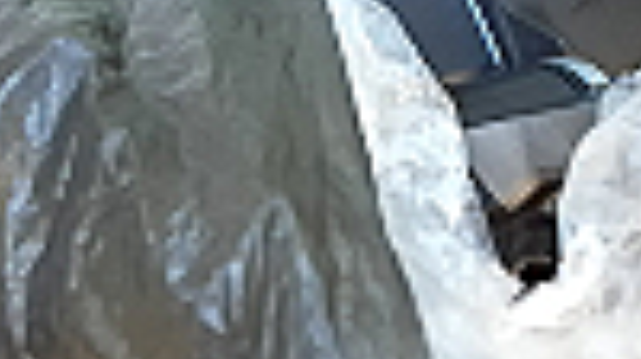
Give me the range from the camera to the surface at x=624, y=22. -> 509 mm
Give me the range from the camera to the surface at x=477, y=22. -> 499 mm
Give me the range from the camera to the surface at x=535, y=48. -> 479 mm
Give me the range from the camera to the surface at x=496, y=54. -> 494 mm
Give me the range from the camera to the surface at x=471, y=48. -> 496 mm
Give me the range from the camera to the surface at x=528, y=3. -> 486 mm
